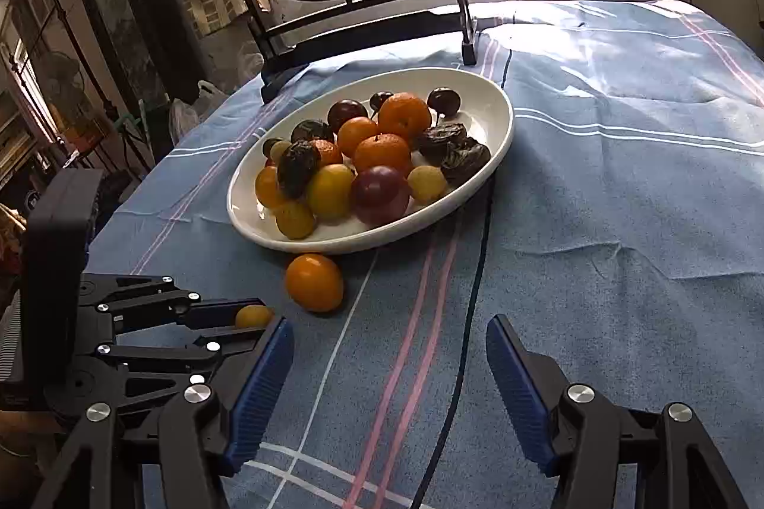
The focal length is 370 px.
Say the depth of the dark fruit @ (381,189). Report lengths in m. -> I'd estimate 0.231 m.
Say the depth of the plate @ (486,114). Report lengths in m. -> I'd estimate 0.298 m.
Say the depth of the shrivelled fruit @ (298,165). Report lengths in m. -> I'd estimate 0.253 m.
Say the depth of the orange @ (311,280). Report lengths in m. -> I'd estimate 0.208 m.
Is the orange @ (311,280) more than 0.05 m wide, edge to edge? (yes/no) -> no
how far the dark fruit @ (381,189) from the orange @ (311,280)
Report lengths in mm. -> About 71 mm, straight-line.
